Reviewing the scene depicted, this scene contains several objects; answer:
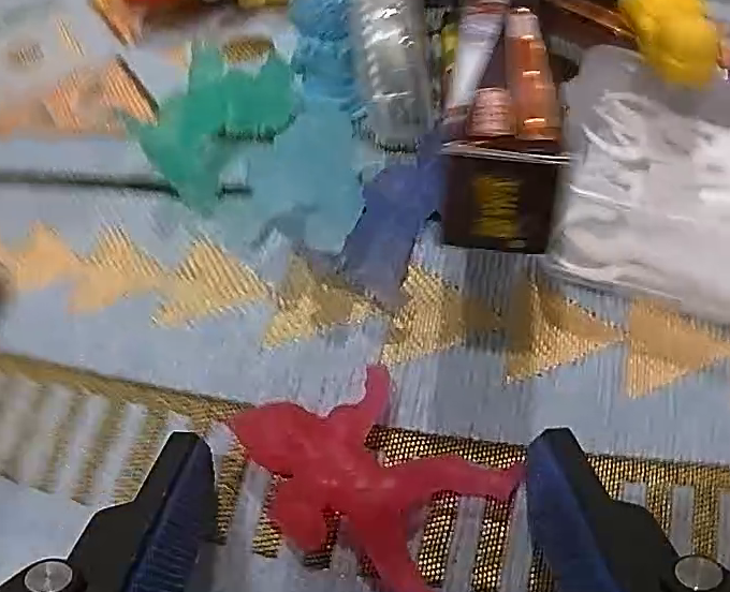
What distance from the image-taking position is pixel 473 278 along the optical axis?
0.149 m

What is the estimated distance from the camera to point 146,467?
0.130m

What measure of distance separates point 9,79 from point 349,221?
0.165 metres

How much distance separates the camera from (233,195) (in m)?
0.167

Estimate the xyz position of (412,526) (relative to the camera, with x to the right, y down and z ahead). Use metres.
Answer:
(0.009, 0.043, 0.119)

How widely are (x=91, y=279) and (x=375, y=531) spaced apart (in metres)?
0.095

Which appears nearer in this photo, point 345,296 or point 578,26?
point 345,296

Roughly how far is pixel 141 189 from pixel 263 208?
0.042m

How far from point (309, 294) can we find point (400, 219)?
0.028 meters

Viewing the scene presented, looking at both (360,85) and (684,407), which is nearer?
(684,407)

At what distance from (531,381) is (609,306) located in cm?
2.6

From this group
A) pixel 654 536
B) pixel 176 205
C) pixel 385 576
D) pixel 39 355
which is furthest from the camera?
pixel 176 205

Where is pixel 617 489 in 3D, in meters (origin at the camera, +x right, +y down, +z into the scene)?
(0.049, 0.038, 0.119)

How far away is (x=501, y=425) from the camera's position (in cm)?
12.9

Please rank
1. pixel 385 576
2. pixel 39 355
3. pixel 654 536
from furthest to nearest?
pixel 39 355 > pixel 385 576 > pixel 654 536

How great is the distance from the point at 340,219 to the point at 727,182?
0.091 m

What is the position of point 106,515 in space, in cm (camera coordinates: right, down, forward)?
(-3.8, 3.3, 9.1)

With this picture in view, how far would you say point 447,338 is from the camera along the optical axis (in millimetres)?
141

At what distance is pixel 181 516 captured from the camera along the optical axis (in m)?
0.100

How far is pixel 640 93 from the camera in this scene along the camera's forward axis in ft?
0.498

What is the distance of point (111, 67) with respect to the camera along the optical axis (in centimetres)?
21.2

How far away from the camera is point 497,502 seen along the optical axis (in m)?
0.120

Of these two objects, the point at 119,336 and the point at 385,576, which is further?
the point at 119,336
